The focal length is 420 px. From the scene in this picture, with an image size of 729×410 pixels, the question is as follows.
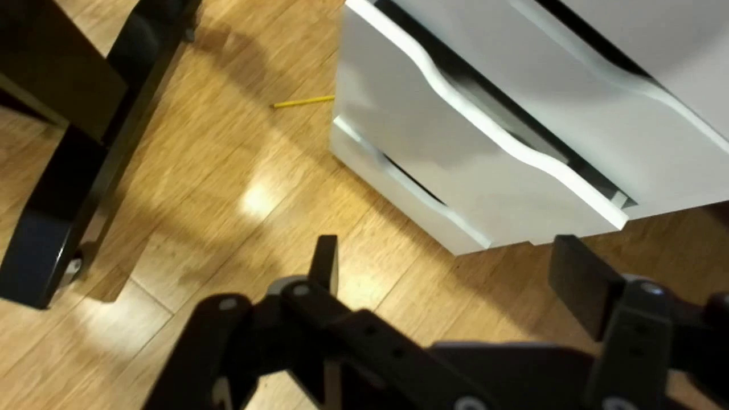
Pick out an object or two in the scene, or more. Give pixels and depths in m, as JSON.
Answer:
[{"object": "black beam", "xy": [86, 181], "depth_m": 0.628}, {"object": "yellow pencil", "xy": [302, 102], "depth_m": 0.854}]

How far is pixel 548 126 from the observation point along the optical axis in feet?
1.233

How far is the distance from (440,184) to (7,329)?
2.517 feet

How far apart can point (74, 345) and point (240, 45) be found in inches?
25.13

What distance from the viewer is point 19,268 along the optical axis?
0.606 metres

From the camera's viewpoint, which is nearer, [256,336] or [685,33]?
[256,336]

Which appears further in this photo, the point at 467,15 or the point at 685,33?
the point at 467,15

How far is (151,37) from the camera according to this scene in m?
0.684

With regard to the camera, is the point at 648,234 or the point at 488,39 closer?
the point at 488,39

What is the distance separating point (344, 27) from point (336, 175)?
445mm

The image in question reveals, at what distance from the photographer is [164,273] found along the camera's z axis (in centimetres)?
76.2

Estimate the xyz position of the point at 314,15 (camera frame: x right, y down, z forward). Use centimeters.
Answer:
(-11.4, -41.0, 89.3)

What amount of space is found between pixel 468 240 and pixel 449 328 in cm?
23.0

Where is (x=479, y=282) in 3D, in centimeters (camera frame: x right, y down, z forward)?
(22.6, 15.0, 84.0)

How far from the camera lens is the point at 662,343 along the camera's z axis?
8.8 centimetres

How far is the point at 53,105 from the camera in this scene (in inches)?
20.35

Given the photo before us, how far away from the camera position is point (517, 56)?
1.102 ft

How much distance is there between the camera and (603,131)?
33.7 centimetres
